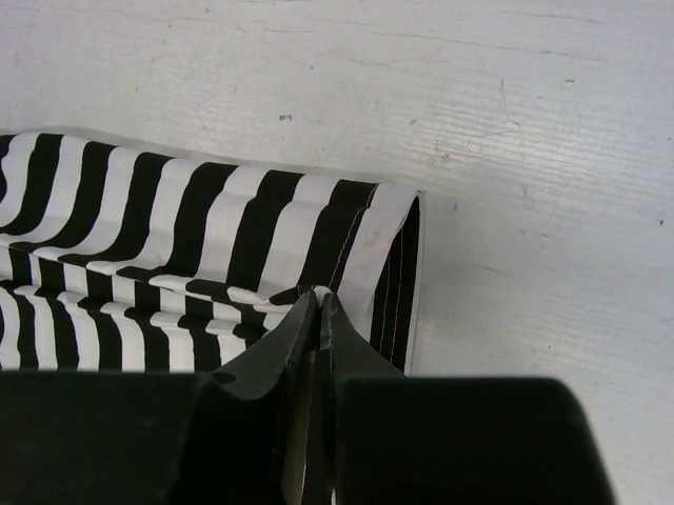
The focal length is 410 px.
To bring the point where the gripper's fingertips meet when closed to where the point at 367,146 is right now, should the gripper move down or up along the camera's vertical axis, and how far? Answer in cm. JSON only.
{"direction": "up", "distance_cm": 7.1}

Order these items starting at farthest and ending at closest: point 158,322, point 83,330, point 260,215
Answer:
point 83,330
point 158,322
point 260,215

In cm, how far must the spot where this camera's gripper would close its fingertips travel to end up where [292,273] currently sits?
6.7

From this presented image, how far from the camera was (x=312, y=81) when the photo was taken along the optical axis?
8.04 inches

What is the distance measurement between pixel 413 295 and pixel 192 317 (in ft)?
0.444

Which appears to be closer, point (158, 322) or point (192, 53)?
point (192, 53)

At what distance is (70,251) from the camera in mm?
263

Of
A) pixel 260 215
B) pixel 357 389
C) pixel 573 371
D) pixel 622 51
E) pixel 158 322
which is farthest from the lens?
pixel 158 322

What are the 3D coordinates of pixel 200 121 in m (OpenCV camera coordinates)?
(-0.076, -0.076, 0.228)

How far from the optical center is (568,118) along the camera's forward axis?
0.172 meters

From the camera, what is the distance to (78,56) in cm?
24.7

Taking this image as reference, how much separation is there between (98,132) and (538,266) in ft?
0.854

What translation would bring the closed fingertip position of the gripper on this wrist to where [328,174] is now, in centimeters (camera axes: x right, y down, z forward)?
(0.2, -6.0, 6.0)

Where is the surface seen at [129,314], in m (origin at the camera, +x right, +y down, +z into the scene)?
(-0.130, 0.035, 0.256)

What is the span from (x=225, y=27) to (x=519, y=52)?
14.6 centimetres

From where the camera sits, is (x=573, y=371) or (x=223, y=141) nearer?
(x=573, y=371)

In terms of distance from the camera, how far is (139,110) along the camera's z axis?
24.0 cm

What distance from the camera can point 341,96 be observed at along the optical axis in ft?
0.659

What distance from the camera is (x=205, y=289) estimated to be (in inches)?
9.03

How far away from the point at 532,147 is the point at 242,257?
15.2cm

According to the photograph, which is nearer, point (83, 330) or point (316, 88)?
point (316, 88)

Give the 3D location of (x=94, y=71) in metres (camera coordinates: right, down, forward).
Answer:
(-0.146, -0.113, 0.245)

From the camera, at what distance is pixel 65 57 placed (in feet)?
0.821

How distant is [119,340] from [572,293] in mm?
265

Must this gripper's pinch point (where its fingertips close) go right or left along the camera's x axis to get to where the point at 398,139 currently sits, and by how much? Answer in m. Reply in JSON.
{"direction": "right", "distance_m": 0.035}

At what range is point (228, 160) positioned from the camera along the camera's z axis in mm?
226

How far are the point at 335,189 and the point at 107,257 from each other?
155 millimetres
